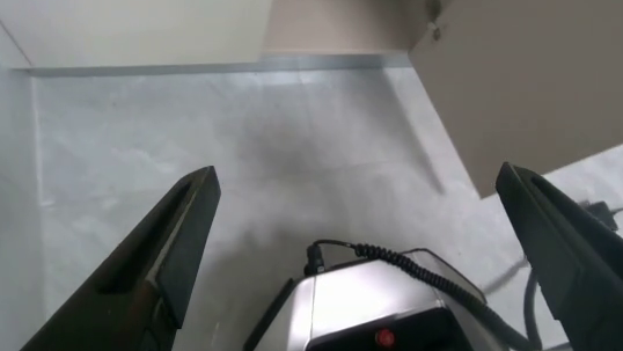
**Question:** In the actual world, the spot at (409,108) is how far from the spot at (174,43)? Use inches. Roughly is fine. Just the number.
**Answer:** 24

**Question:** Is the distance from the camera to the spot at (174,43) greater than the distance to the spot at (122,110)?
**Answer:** No.

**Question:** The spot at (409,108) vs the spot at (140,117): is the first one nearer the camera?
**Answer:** No.

